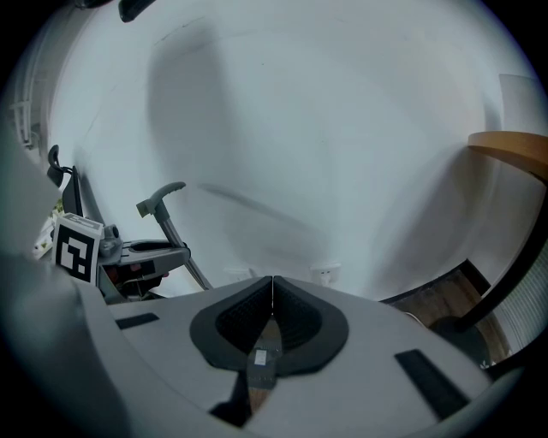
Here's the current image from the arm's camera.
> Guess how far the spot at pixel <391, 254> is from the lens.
11.4 in.
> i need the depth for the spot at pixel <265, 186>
9.4 in.
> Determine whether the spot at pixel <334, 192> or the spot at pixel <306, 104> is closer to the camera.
The spot at pixel <306, 104>.
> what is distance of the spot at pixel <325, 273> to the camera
13.0 in.
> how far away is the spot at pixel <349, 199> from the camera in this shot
9.2 in.
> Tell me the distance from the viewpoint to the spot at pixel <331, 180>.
8.7 in.
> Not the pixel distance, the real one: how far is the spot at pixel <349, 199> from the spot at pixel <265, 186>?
6.6 in.
